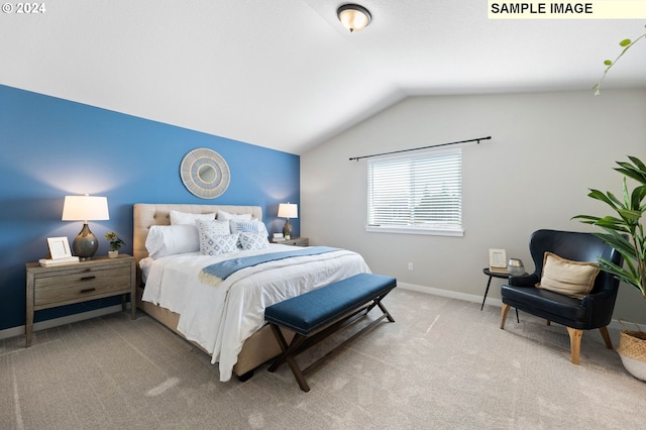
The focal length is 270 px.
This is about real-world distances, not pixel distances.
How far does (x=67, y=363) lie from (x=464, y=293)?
13.8ft

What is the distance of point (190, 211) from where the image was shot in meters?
3.66

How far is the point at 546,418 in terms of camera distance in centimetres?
155

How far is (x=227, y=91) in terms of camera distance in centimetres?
318

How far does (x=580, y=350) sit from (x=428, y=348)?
133 cm

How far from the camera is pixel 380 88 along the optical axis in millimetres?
3646

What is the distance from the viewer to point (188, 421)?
1.51m

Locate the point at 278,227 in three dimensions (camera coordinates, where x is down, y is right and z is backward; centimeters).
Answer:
(24, -86, -510)

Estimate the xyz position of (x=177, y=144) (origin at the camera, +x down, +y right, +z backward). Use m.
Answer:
(-0.96, -2.00, -3.64)

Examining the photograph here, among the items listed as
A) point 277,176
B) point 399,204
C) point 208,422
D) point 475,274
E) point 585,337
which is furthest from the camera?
point 277,176

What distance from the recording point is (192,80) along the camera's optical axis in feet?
9.50

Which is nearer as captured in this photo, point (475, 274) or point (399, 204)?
point (475, 274)

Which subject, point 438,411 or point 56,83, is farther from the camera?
point 56,83

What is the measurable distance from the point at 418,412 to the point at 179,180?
3.72m

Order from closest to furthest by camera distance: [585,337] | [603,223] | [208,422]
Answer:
[208,422] → [603,223] → [585,337]

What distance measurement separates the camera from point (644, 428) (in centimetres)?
148

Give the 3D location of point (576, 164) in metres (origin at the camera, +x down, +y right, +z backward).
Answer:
(-0.56, 2.79, -2.92)

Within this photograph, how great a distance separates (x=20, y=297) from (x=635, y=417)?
16.0 ft

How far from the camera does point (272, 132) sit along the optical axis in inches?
170

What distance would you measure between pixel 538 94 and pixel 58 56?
4.90 m

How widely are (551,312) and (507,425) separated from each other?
4.01 ft

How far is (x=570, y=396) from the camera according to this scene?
1.73 meters

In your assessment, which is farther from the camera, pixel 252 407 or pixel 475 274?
pixel 475 274
